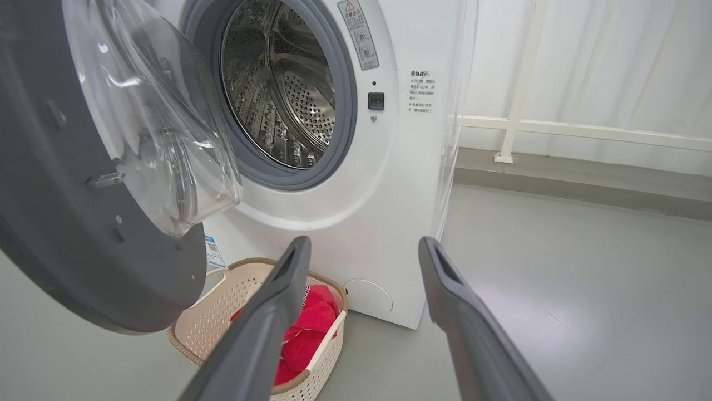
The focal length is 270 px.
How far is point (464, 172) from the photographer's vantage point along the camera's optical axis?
1264 millimetres

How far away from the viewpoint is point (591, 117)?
3.664 ft

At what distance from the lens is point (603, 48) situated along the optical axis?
0.985 meters

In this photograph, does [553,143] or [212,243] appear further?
[553,143]

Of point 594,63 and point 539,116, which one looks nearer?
point 594,63

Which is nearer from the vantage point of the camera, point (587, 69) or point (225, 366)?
point (225, 366)

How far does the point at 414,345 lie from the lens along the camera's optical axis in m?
0.624

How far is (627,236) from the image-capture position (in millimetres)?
911

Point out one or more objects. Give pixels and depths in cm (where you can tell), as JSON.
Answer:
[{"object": "small blue label", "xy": [212, 252]}, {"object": "machine", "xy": [365, 245], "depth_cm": 54.0}, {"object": "white rail", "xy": [584, 131], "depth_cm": 112.2}, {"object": "basket", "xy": [212, 328], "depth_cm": 61.1}]

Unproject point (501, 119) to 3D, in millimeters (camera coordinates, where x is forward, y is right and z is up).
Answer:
(1224, 667, 472)

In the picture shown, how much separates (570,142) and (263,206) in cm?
140.5

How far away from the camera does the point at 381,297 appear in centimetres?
60.5

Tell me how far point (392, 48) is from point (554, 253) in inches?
33.53

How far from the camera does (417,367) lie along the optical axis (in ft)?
1.905

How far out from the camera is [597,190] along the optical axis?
42.06 inches

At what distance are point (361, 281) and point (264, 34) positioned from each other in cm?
75.0

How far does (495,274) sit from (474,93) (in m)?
0.884

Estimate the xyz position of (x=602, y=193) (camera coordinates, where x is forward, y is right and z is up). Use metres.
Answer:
(1.067, 1.003, 0.121)
